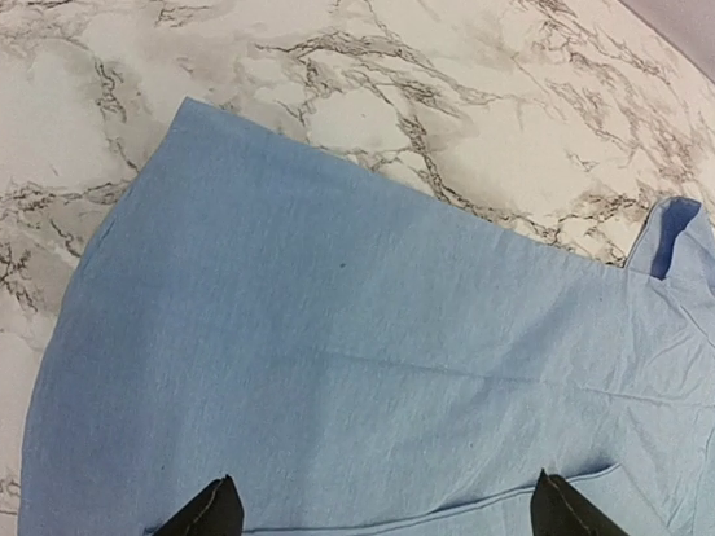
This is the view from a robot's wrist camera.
- What's the z-distance of the spot at pixel (644, 200) from the camera?
A) 20 cm B) 31 cm
- B
- Find the depth of the spot at pixel (608, 253).
A) 28 cm B) 15 cm
- A
- Quick one: depth of the spot at pixel (389, 497)?
A) 10 cm B) 21 cm
- B
- What's the depth to the spot at pixel (556, 320)?
A) 26 cm B) 36 cm
- A
